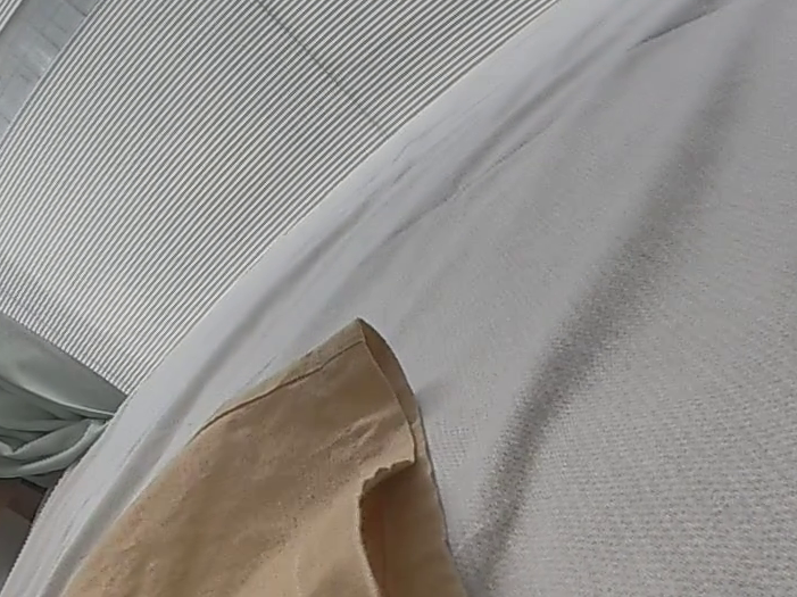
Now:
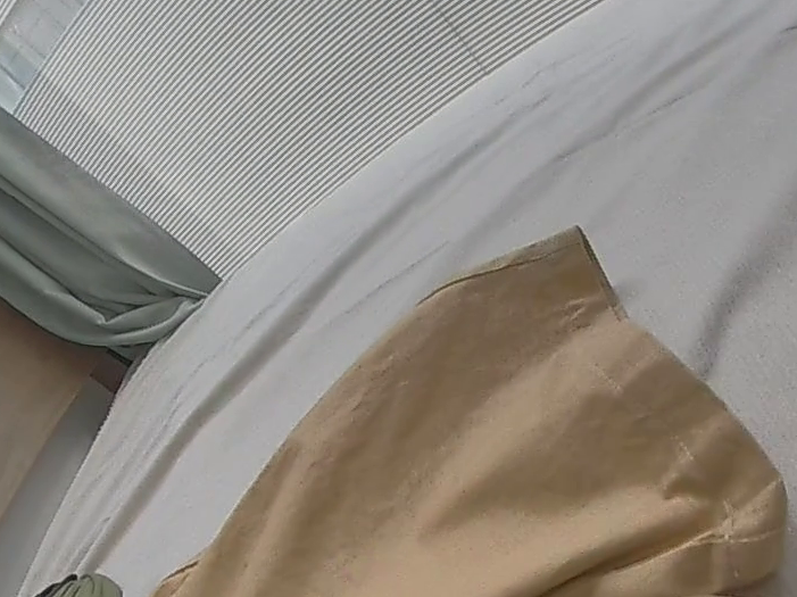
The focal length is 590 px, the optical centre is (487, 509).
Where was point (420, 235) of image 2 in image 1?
[267, 342]
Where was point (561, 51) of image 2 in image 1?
[431, 120]
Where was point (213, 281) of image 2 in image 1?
[117, 399]
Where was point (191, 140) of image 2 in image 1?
[82, 256]
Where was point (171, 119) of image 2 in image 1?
[60, 237]
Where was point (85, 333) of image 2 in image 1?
out of view
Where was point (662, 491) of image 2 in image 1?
out of view
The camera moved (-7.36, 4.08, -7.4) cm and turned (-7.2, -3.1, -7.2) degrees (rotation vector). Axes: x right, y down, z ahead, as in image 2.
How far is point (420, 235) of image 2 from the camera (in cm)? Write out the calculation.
Same point in image 1: (267, 342)
Lens distortion: too large to triangulate
Estimated depth ≈ 53.0 cm
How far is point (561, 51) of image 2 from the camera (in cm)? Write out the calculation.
Same point in image 1: (431, 120)
Lens distortion: too large to triangulate
Estimated depth ≈ 71.0 cm
